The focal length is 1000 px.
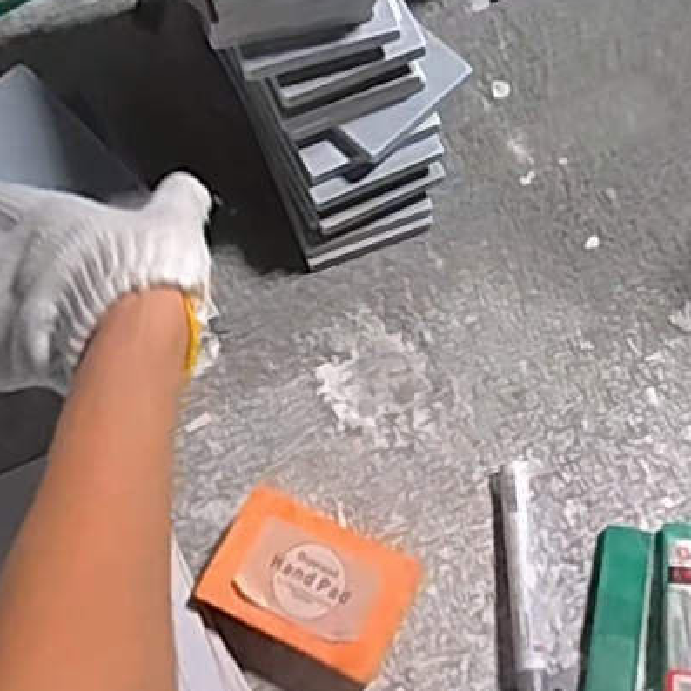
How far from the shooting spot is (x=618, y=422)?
53.7 centimetres

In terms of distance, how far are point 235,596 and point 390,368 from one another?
5.74 inches

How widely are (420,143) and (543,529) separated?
0.704ft

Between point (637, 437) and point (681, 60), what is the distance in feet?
0.829

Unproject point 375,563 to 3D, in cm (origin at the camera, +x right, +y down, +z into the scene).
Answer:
(1.6, 10.5, 49.8)

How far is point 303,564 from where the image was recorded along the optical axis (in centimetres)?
49.2

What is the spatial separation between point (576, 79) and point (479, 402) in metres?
0.223

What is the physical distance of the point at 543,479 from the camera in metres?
0.529

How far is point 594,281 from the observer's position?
1.869 feet

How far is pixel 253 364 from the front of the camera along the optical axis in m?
0.559

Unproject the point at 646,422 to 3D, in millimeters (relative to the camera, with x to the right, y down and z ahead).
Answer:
(166, 42, 536)

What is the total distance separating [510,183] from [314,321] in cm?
14.6

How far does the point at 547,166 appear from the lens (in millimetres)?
593

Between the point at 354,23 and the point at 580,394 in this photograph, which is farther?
the point at 580,394

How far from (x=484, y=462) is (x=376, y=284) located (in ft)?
0.388

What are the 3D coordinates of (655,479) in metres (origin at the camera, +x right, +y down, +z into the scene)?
(0.167, 0.072, 0.525)

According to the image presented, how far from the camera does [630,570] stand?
49.9 cm

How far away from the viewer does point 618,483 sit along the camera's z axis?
0.526 m

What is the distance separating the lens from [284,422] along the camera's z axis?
0.549 meters
